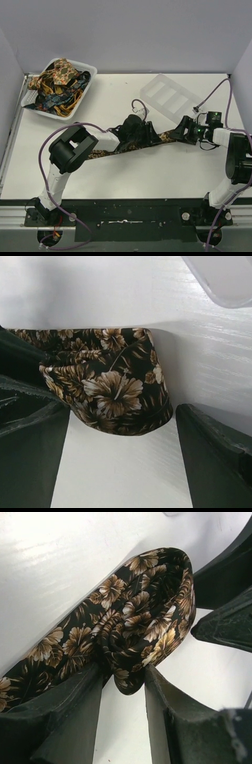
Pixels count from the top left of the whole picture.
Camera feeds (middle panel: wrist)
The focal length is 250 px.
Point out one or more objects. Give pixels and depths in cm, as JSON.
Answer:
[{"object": "roll", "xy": [114, 387], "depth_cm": 12.9}]

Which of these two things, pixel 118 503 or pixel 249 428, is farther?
pixel 118 503

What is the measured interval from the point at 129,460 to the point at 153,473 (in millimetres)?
24

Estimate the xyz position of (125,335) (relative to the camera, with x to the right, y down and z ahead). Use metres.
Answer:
(0.000, -0.029, 0.155)

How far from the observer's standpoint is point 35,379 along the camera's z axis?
21.4 cm

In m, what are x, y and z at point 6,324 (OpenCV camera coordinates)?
(-0.152, -0.073, 0.318)

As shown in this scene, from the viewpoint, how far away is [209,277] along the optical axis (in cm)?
6.6

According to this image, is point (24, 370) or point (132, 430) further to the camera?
point (24, 370)

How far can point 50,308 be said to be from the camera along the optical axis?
235 millimetres

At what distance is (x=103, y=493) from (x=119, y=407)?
0.468ft

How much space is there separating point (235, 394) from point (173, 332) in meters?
0.049

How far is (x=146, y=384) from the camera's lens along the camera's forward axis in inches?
5.23

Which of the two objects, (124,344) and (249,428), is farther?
(124,344)

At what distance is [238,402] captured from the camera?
12.8 cm

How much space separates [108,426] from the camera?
138mm

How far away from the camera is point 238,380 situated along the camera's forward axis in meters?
0.125

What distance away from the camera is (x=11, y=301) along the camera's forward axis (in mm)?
294

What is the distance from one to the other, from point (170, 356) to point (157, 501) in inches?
4.33
